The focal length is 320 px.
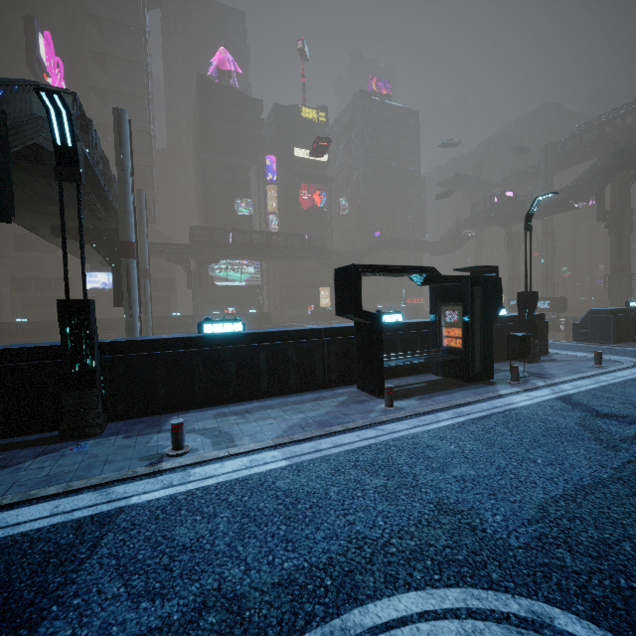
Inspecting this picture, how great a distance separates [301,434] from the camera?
6.70 meters

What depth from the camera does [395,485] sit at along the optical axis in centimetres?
476

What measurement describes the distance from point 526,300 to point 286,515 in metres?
13.5

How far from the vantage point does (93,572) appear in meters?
3.34

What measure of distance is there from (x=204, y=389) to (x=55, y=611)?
597cm

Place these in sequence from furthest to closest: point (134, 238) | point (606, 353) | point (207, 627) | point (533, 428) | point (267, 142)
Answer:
1. point (267, 142)
2. point (134, 238)
3. point (606, 353)
4. point (533, 428)
5. point (207, 627)

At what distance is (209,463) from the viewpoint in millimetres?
5680

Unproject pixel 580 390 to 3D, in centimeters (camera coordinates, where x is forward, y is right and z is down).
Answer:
(933, 771, 211)

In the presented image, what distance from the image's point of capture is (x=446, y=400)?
28.6 ft

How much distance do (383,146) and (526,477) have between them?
82741 millimetres

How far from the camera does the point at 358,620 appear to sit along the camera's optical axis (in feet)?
9.00

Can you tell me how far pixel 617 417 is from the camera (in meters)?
7.11

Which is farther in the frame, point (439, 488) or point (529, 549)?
point (439, 488)

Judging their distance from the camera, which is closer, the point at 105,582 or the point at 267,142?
the point at 105,582

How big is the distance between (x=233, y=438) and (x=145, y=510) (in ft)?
7.80

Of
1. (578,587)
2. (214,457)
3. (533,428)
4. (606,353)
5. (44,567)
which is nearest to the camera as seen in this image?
(578,587)

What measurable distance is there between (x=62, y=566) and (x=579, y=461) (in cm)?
734

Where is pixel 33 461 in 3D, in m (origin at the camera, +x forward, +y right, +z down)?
(5.93, -5.31, 2.68)

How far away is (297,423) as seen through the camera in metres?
7.39

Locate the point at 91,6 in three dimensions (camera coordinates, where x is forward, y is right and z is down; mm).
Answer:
(53875, -38302, -52781)

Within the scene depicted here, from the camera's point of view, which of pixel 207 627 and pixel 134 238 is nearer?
pixel 207 627

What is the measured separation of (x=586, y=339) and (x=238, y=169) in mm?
60440

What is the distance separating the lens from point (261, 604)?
2920mm
